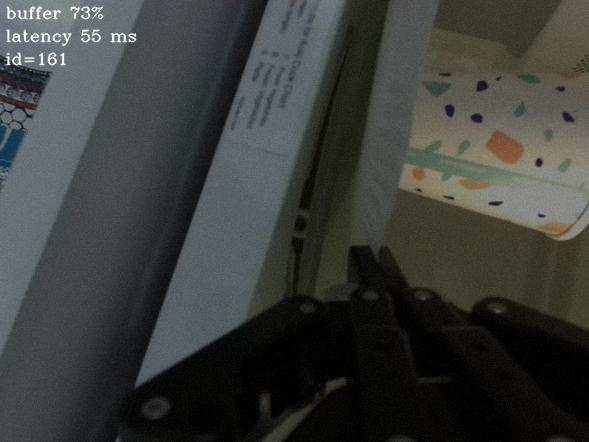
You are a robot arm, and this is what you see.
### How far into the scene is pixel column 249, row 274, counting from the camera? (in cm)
15.3

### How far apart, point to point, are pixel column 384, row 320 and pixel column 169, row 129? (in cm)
10.2

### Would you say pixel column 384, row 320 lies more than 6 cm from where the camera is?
yes

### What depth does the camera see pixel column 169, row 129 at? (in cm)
16.2

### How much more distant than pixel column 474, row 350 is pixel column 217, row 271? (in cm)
5.8

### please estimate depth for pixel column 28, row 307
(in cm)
11.4

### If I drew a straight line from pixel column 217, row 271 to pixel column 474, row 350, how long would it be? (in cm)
8.7

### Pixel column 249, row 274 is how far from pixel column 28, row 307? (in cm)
6.6

